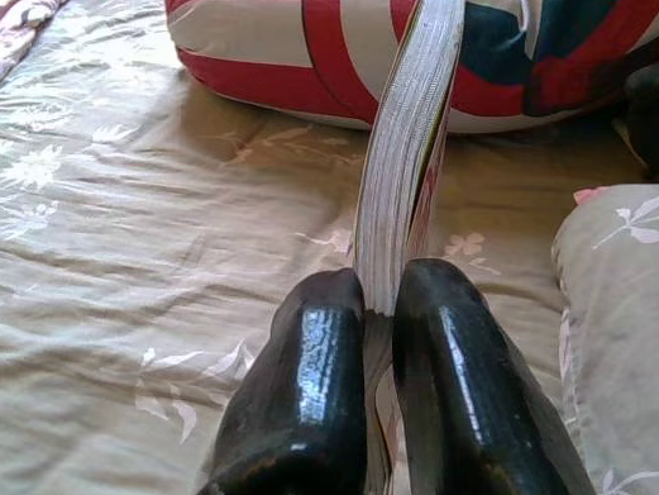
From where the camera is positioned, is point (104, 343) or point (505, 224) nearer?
point (104, 343)

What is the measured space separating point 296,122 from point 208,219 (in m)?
0.22

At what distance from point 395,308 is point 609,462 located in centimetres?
33.3

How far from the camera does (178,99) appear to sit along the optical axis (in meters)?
0.78

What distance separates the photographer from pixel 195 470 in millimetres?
390

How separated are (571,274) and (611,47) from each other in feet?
0.89

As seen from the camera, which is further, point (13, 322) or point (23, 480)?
point (13, 322)

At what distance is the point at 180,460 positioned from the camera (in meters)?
0.40

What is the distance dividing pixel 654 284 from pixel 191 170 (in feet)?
1.73

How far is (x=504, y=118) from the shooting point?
606 millimetres

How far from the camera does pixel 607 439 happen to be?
13.58 inches

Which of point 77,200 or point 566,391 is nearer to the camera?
point 566,391

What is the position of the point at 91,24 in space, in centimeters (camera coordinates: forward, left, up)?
(95.1, 43.7, 40.9)

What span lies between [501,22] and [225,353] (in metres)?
0.45

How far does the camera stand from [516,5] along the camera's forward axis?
0.56m

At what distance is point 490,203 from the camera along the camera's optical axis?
600 millimetres

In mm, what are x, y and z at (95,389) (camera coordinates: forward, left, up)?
(441, 203, -123)

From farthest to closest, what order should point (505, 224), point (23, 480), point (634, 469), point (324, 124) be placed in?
point (324, 124) > point (505, 224) > point (23, 480) > point (634, 469)

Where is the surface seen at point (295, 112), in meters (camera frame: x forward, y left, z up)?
(0.697, 0.047, 0.184)

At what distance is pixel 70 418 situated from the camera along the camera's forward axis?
1.386ft

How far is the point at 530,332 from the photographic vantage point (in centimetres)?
47.7

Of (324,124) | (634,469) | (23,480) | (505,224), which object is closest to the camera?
(634,469)

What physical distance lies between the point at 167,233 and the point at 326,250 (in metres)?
0.18
